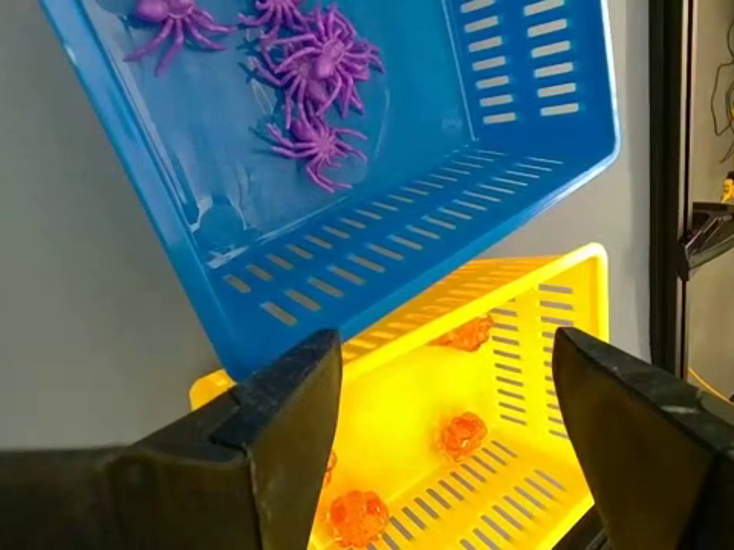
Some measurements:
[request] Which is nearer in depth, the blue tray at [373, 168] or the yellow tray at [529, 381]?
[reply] blue tray
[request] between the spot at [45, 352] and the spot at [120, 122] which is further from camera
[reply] spot at [45, 352]
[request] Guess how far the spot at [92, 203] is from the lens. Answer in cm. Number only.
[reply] 13.2
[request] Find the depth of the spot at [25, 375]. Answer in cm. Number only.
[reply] 12.9
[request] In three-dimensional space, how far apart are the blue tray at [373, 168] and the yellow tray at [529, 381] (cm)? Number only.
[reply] 11.7
